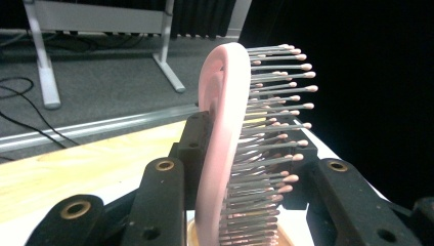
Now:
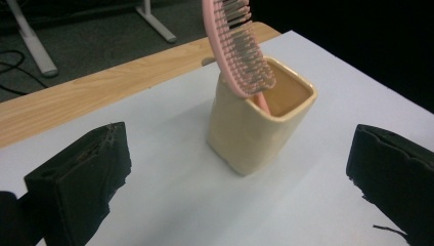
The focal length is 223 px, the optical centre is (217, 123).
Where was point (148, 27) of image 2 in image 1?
[161, 74]
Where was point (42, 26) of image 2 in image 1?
[60, 59]
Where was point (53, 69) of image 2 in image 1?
[57, 102]
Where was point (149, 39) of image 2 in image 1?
[159, 86]
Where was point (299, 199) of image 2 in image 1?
out of view
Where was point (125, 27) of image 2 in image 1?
[138, 70]
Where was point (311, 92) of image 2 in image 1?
out of view
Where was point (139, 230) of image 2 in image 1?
out of view
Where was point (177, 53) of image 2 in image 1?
[167, 133]
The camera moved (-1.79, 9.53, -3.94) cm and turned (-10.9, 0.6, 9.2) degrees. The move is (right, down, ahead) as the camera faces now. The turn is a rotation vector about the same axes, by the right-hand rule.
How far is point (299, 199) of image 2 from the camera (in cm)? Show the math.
Match in image 1: out of view, so can't triangulate
Depth: about 26.7 cm
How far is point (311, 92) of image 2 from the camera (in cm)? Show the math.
Match in image 1: out of view, so can't triangulate
Depth: about 22.6 cm
